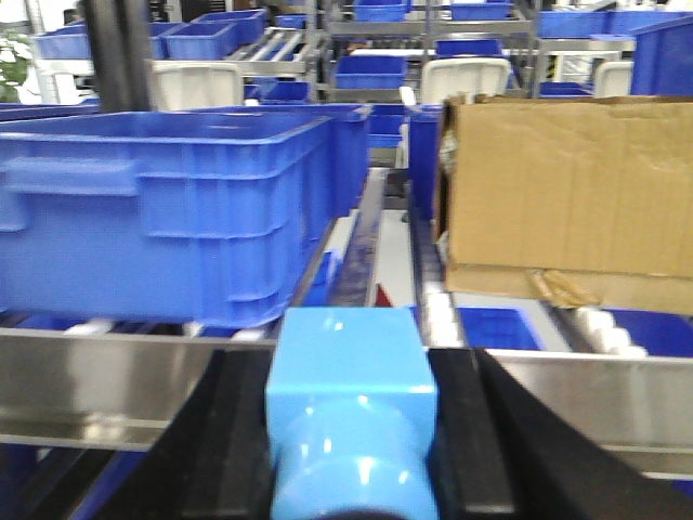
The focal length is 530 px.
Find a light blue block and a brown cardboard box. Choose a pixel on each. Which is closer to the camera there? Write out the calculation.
Light blue block: at (349, 384), depth ≈ 9.4 cm
Brown cardboard box: at (563, 195), depth ≈ 48.8 cm
Comparison: 9.4 < 48.8
Closer to the camera: light blue block
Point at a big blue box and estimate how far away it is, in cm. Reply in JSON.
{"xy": [164, 217], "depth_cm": 44.9}
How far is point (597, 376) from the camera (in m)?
0.389
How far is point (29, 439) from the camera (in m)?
0.410
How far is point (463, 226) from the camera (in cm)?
51.5
